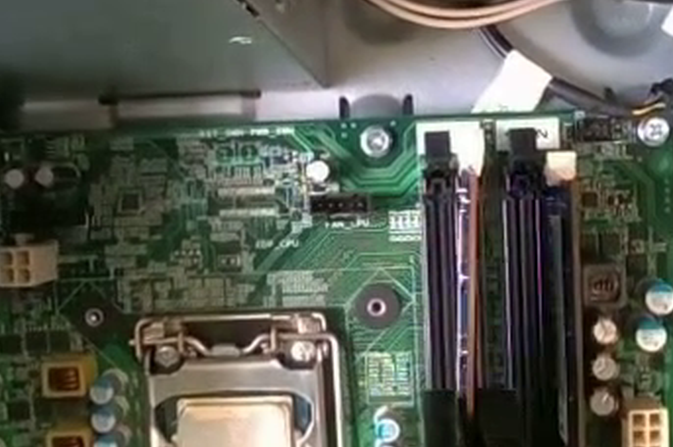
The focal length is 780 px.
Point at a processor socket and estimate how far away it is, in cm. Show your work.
Position in the image: (244, 387)
Edges: (153, 419), (340, 396)
Apparent span = √((340 − 153)² + (419 − 396)²) = 188 px
Real span ≈ 4.9 cm
Depth = focal length × real span ÷ apparent span = 780 × 4.9 ÷ 188 = 20.3 cm
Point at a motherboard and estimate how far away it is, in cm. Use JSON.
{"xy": [51, 338], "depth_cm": 20.5}
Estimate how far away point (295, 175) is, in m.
0.204
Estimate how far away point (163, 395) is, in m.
0.202
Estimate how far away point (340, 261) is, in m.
0.204
